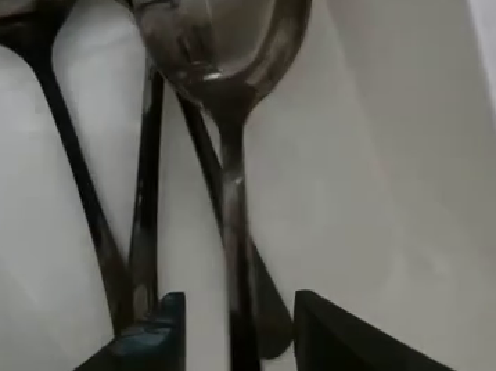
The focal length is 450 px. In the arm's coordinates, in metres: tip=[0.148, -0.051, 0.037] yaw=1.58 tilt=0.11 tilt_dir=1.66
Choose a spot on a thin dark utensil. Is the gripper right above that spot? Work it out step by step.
Thin dark utensil: pixel (15, 10)
Spot straight below the gripper: (213, 254)
Gap right in the image ≈ -0.053 m
Gap up in the image ≈ 0.071 m
Image right, in the arm's axes = (cos(yaw), sin(yaw)) = (cos(1.58), sin(1.58)) = (-0.009, 1.000)
Image up, in the arm's axes = (-sin(yaw), cos(yaw)) = (-1.000, -0.009)
Move = gap right * image right + gap up * image up = -0.053 * (-0.009, 1.000) + 0.071 * (-1.000, -0.009) = (-0.071, -0.054) m
New position = tip + move = (0.148, -0.051) + (-0.071, -0.054) = (0.077, -0.105) m
Length of the move = sqrt((-0.071)^2 + (-0.054)^2) = 0.089 m
Lined up (within 0.02 m)? 0.089 >= 0.02, so no
